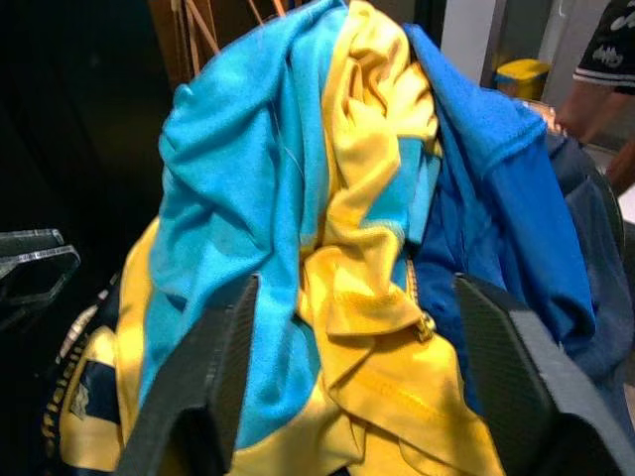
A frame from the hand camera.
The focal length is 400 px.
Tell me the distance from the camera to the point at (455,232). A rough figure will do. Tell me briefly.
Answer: 17 centimetres.
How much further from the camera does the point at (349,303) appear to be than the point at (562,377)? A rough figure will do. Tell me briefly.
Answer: 8 centimetres behind.
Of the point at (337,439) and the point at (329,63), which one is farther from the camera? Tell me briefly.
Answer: I'd go with the point at (329,63).
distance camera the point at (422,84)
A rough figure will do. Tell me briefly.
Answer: It's roughly 19 centimetres from the lens.
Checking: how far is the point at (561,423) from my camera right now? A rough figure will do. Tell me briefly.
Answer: Its depth is about 7 centimetres.
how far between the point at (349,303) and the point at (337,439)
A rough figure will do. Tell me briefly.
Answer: Roughly 5 centimetres in a straight line.
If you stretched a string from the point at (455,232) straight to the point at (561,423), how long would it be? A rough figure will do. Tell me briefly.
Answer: ~11 centimetres
